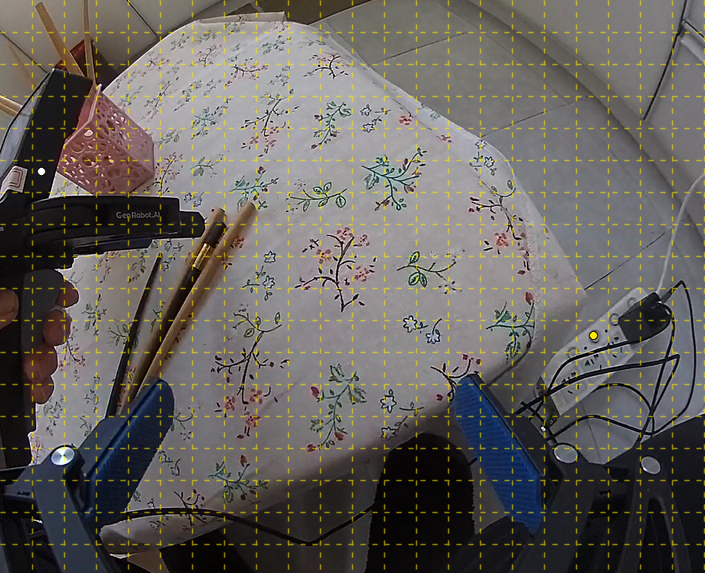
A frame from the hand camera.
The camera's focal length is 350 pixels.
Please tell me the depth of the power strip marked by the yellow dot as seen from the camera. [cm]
Roughly 38 cm from the viewpoint.
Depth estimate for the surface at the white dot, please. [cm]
11 cm, roughly.
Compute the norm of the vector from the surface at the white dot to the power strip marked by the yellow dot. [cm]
I get 54 cm.
